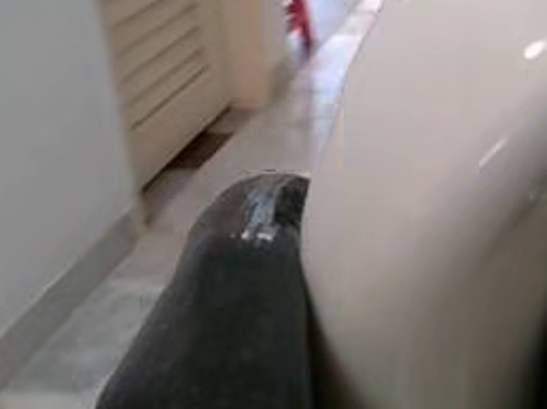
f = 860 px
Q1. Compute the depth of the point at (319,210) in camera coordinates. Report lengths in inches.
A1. Estimated at 2.6 inches.

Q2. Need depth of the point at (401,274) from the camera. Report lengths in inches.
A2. The camera is 2.4 inches from the point at (401,274).

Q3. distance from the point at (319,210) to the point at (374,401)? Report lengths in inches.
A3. It's about 0.6 inches.

